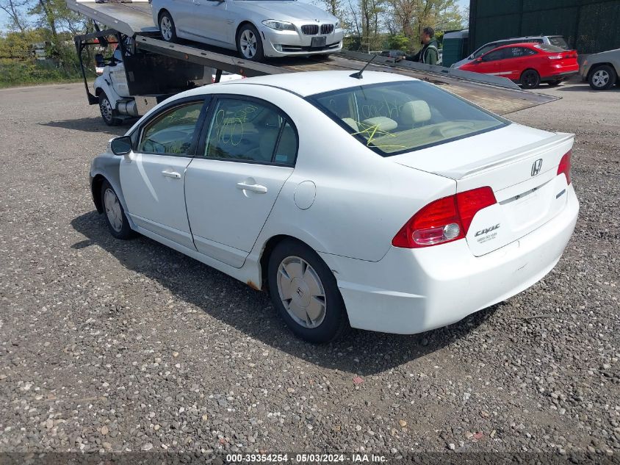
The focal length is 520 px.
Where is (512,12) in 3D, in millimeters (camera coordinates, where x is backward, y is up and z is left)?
(-24259, 10233, -9428)

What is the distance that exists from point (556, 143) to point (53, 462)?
3.32 m

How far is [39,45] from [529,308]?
44666 mm

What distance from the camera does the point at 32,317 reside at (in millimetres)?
3978

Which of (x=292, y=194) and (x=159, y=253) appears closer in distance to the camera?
(x=292, y=194)

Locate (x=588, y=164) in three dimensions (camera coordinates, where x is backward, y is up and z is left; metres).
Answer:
(-7.25, 0.95, -3.88)

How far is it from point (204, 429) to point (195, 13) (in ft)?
31.9

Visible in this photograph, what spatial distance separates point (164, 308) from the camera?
159 inches

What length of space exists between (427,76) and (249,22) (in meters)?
3.35

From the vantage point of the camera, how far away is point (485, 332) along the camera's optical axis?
3.45 meters

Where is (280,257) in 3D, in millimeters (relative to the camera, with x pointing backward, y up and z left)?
(-3375, -162, 193)

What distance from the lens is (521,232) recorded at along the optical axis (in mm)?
2982

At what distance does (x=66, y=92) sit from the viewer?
2756 centimetres

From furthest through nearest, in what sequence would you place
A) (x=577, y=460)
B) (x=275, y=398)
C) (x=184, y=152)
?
(x=184, y=152) > (x=275, y=398) > (x=577, y=460)

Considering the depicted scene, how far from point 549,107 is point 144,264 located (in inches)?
458

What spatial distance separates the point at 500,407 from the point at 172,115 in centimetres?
340

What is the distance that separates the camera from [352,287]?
293 cm

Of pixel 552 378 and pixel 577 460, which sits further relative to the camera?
pixel 552 378

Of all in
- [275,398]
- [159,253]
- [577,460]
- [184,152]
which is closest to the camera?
[577,460]

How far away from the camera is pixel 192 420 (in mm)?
2801

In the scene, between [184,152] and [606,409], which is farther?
[184,152]

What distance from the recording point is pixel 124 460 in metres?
2.56

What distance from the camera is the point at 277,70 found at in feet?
28.4
